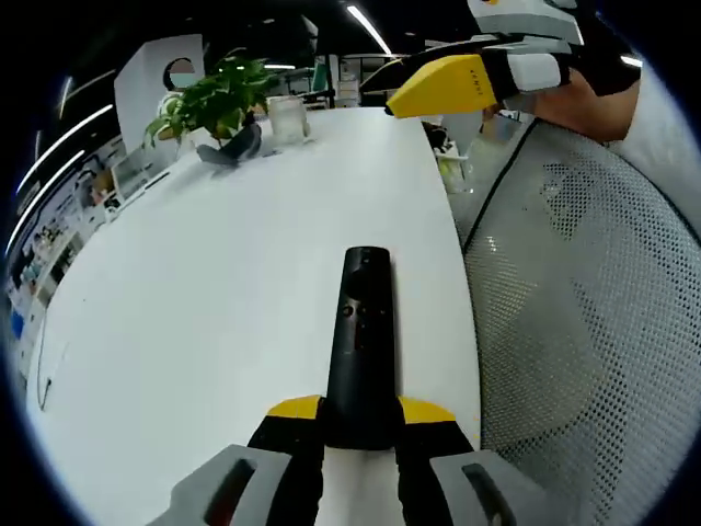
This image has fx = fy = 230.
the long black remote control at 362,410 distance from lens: 10.0 centimetres.
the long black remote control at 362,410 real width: 3.6 centimetres.
